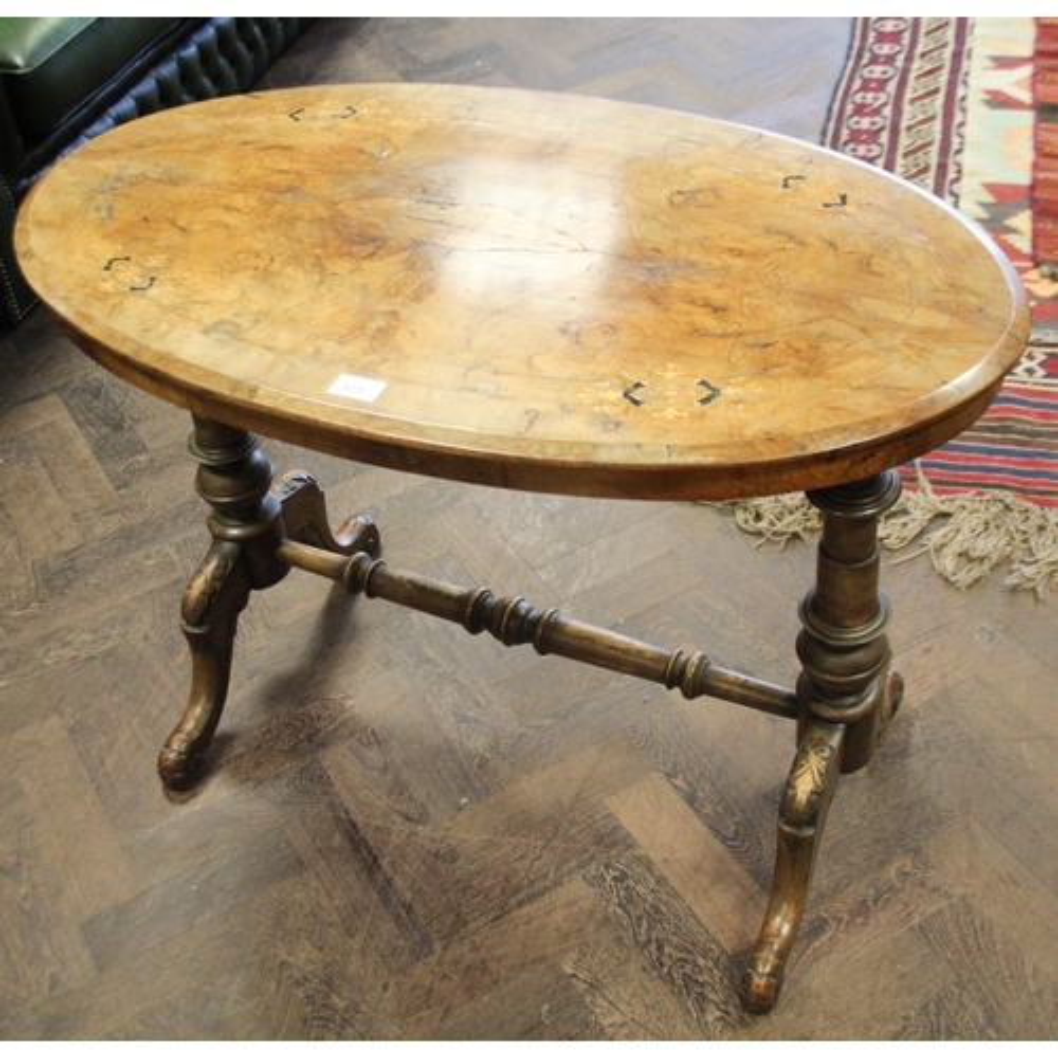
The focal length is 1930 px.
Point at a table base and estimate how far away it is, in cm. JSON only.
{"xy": [350, 557], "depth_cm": 199.3}
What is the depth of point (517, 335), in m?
1.620
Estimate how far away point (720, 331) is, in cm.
160.6
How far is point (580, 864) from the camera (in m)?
1.915
